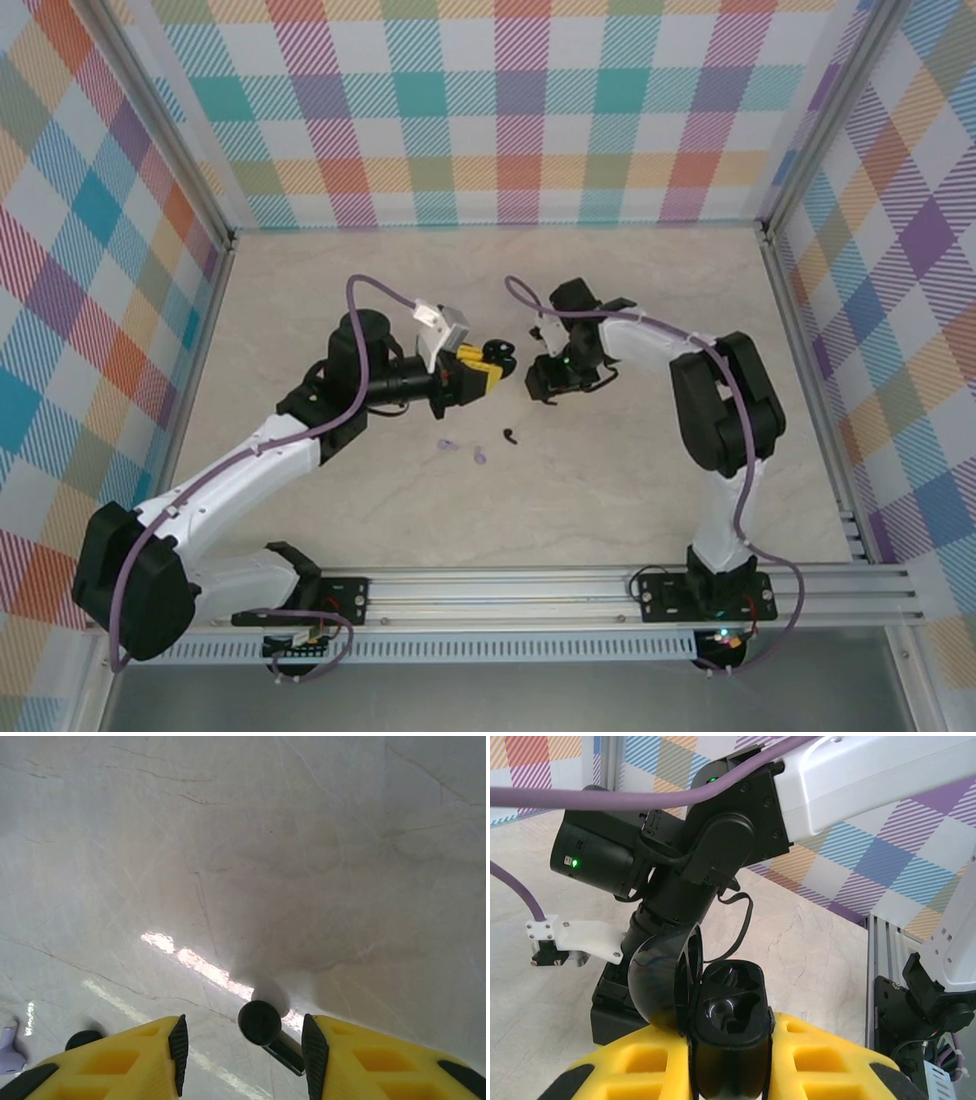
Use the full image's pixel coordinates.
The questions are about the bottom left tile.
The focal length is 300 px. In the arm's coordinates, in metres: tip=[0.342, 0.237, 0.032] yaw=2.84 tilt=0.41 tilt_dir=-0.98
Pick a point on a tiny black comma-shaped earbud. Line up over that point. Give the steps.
Tiny black comma-shaped earbud: at (262, 1024)
Going straight down, the gripper lands at: (248, 1023)
Offset right in the picture ≈ 0.005 m
Offset up in the picture ≈ 0.004 m
Picture right, in the arm's axes = (cos(yaw), sin(yaw)) = (cos(2.84), sin(2.84)) = (-0.955, 0.297)
Picture up, in the arm's axes = (-sin(yaw), cos(yaw)) = (-0.297, -0.955)
Move = offset right · picture right + offset up · picture up = 0.005 · (-0.955, 0.297) + 0.004 · (-0.297, -0.955) = (-0.006, -0.002) m
Target = tip + move = (0.342, 0.237) + (-0.006, -0.002) = (0.336, 0.235) m
Length of the move = √((-0.006)² + (-0.002)²) = 0.006 m
Lined up already (within 0.02 m)? 0.006 < 0.02, so yes
